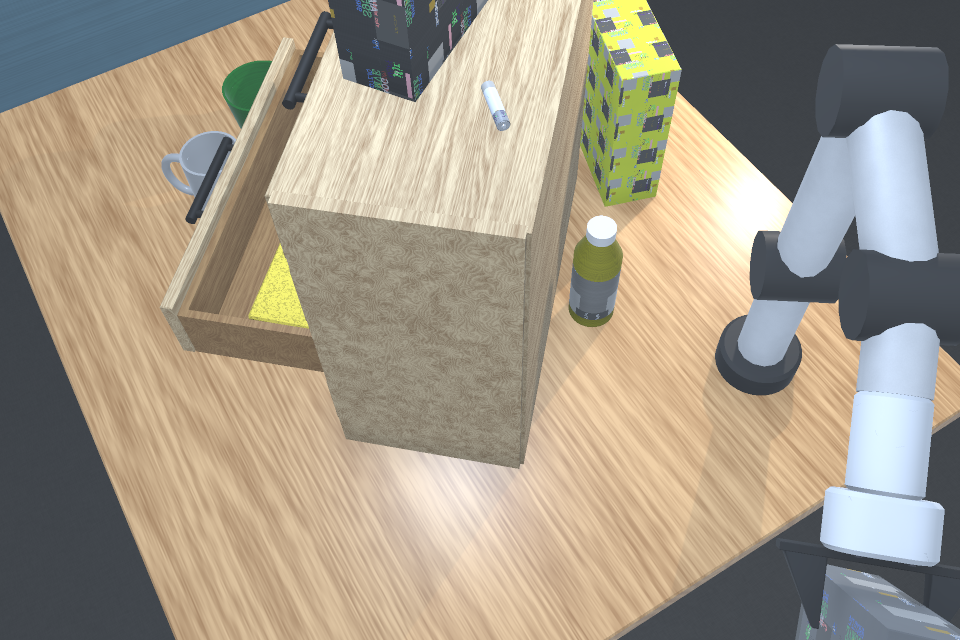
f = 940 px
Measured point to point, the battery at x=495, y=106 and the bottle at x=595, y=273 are 0.310m apart.
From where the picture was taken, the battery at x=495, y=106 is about 0.691m away.
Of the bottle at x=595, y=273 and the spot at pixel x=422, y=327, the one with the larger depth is the bottle at x=595, y=273.
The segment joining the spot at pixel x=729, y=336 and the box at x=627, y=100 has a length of 0.273m.
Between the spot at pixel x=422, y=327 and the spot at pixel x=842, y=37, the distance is 2.327m.
